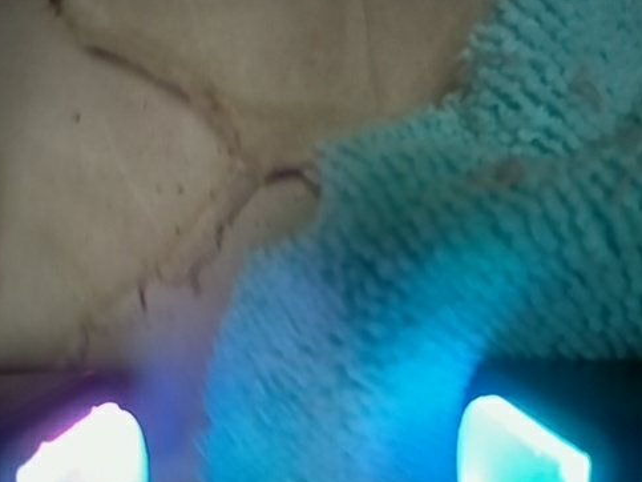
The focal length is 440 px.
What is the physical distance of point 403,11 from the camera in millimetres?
75

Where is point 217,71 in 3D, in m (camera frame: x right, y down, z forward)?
(-0.018, -0.030, 0.075)

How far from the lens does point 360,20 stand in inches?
2.97

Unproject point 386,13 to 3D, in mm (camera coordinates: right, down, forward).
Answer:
(11, -39, 75)

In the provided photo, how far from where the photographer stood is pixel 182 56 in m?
0.075

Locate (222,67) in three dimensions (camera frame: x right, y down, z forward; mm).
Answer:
(-17, -30, 75)

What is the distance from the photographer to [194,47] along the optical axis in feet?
0.245

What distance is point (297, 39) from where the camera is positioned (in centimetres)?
7.5

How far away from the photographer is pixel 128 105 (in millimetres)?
73

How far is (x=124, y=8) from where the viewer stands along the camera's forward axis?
72 millimetres

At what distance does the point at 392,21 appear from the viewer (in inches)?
2.97

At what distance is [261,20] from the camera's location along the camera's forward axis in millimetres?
75
